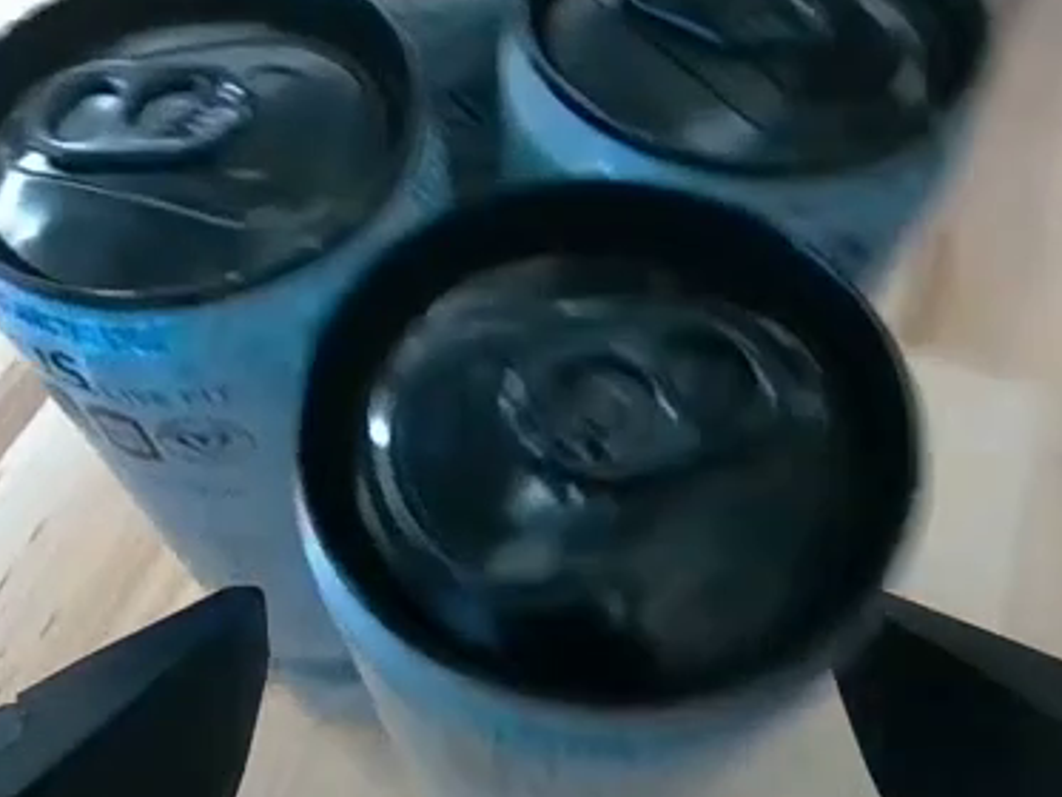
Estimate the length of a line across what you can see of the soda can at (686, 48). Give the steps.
Actual size ≈ 5.1 cm
Edges: (523, 1), (960, 128)
Size in pixels = sqrt((960 - 523)^2 + (128 - 1)^2) = 455 px
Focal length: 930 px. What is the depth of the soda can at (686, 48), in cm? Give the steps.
Distance from the camera = focal length * actual size / size in pixels = 930 * 5.1 / 455 = 10.4 cm
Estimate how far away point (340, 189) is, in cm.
9.8
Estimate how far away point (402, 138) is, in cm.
10.2
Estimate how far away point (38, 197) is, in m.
0.100
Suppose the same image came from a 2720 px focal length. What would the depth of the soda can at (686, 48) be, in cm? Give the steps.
Distance from the camera = focal length * actual size / size in pixels = 2720 * 5.1 / 455 = 30.5 cm
